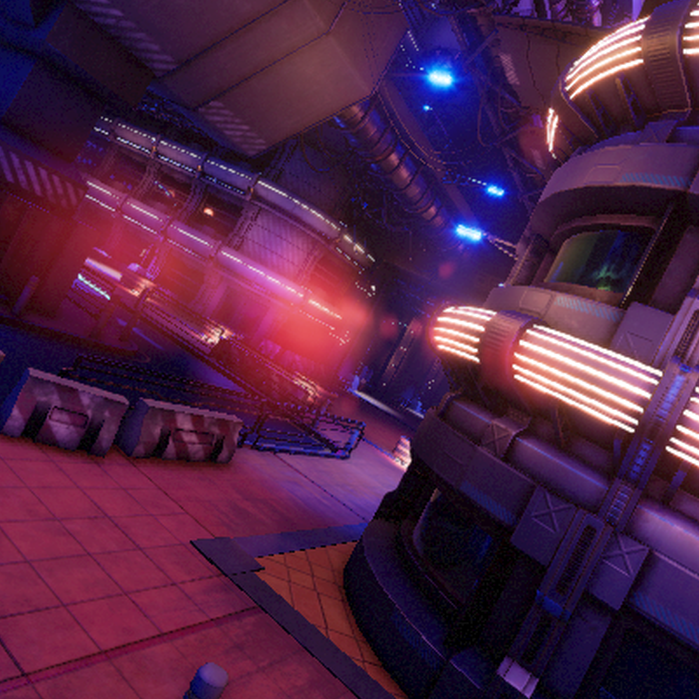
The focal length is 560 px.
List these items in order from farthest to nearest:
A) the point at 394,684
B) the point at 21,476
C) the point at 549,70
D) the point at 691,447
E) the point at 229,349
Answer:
the point at 229,349
the point at 549,70
the point at 21,476
the point at 394,684
the point at 691,447

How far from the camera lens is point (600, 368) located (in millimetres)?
5825

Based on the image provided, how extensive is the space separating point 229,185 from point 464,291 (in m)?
16.2

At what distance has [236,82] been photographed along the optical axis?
55.8ft

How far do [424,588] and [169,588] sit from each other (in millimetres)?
3366

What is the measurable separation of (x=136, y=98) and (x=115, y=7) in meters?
2.40

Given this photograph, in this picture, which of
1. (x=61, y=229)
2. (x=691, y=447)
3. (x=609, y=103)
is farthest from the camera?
(x=61, y=229)

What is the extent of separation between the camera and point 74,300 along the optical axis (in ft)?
65.6

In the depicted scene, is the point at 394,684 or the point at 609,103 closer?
the point at 394,684

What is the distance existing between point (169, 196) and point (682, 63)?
3313 cm

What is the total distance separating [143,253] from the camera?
3624 cm

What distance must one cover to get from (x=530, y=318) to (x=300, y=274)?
29.2 meters

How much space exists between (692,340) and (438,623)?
4.71m

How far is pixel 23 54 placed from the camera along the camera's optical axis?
1482 cm

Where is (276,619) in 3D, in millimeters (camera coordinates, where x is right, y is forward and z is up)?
(-849, 7064, -3277)

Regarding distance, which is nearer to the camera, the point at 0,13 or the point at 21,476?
the point at 21,476

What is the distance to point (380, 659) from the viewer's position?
7.30 m

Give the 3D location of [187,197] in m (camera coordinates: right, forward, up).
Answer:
(-10.56, 37.97, 10.16)

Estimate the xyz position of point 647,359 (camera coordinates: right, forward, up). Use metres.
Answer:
(3.42, 6.07, -0.12)

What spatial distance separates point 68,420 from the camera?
346 inches

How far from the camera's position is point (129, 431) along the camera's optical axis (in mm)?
9837

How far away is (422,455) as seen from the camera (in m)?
8.46
